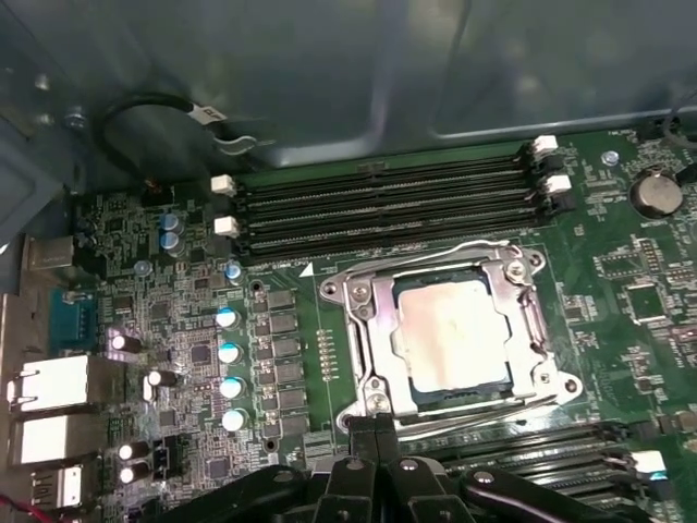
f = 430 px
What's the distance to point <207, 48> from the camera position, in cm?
It's 14.0 cm away.

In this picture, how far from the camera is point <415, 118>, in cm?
Maybe 19.0 cm.

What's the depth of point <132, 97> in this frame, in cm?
The depth is 14.9 cm.

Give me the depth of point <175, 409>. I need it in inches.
Around 6.9 in.

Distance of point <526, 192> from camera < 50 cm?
yep

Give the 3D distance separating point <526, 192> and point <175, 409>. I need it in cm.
Just about 18.2 cm.

